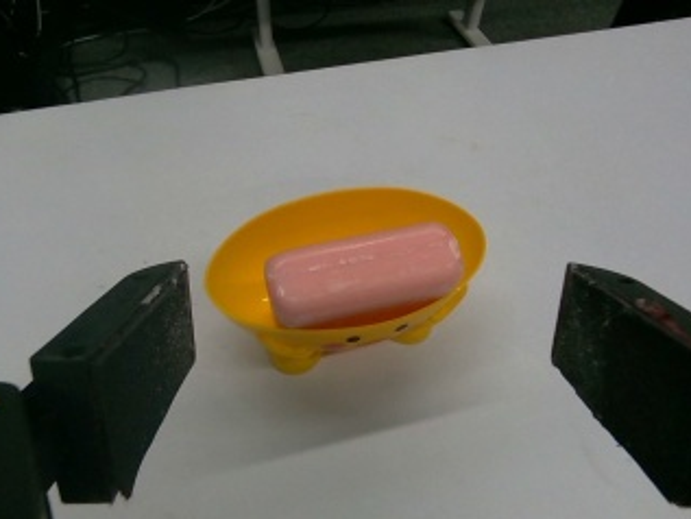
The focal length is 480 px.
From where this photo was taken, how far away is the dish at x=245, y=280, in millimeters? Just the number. 225
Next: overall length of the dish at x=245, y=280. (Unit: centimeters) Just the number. 12.4
